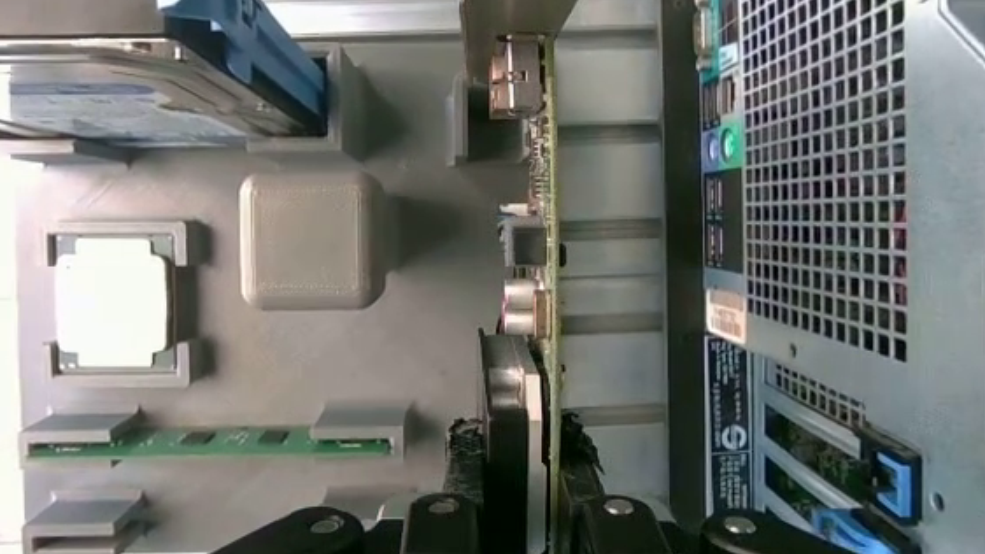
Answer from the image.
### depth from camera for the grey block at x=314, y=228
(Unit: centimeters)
about 14.3 cm

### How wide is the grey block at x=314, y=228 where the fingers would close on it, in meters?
about 0.032 m

